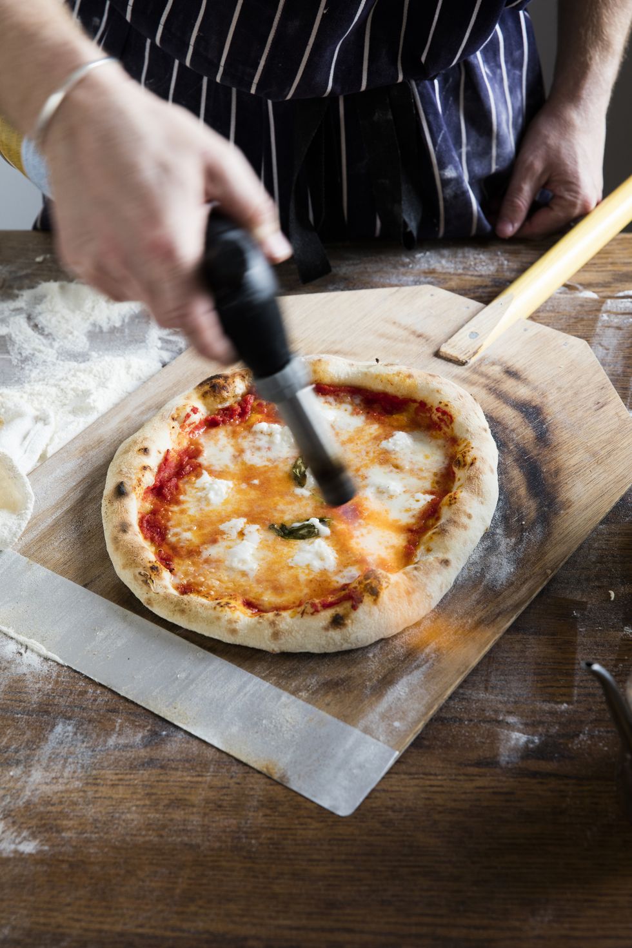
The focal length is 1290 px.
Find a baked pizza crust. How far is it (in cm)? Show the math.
Position in the image: (375, 586)
Opposite edges: (108, 546), (498, 495)
Size in pixels = √((498 - 108)² + (546 - 495)²) = 393 px
True size ≈ 27.0 cm
Distance = focal length × true size / size in pixels = 1290 × 27.0 / 393 = 88.6 cm
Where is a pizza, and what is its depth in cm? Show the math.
Position in the image: (276, 522)
Opposite edges: (108, 542), (494, 476)
Size in pixels = √((494 - 108)² + (542 - 476)²) = 392 px
True size ≈ 28.0 cm
Distance = focal length × true size / size in pixels = 1290 × 28.0 / 392 = 92.1 cm
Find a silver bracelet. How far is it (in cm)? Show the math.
Position in the image: (60, 98)
Opposite edges: (29, 137), (106, 56)
Size in pixels = √((106 - 29)² + (137 - 56)²) = 112 px
True size ≈ 6.3 cm
Distance = focal length × true size / size in pixels = 1290 × 6.3 / 112 = 72.6 cm
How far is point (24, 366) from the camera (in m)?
1.080
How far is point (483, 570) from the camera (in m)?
0.888
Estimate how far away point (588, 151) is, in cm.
121.2
